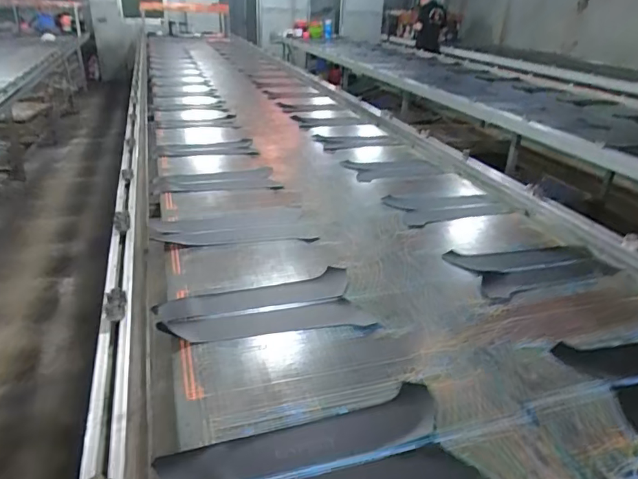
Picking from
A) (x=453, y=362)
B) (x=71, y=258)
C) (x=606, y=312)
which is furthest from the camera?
(x=71, y=258)

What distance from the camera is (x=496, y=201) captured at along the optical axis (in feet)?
5.495

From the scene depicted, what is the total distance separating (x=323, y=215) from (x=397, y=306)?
1.737 feet

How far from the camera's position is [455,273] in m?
1.220

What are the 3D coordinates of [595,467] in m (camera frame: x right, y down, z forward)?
(0.403, 0.333, 0.698)

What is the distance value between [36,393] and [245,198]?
1180mm

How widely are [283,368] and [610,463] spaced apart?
52.8 cm

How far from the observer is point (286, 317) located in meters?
0.997

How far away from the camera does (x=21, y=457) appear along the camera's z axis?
1501 millimetres

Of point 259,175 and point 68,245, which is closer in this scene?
point 259,175

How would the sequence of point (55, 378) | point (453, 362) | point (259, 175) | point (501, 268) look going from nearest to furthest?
1. point (453, 362)
2. point (501, 268)
3. point (259, 175)
4. point (55, 378)

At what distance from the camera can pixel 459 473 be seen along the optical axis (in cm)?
68.3

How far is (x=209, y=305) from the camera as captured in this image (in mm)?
1028

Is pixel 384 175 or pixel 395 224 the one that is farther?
pixel 384 175

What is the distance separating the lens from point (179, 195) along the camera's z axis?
1.563m

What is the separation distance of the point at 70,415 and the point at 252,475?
1.465 metres

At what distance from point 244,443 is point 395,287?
53.4 cm

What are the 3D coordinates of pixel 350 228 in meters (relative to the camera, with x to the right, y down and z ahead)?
(0.091, -0.033, 1.383)

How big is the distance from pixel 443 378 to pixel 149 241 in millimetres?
797

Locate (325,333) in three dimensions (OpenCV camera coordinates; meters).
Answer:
(0.014, 0.189, 0.966)

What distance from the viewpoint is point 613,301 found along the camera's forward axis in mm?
1101

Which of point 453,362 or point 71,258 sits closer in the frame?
point 453,362

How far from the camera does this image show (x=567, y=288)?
1.156 m
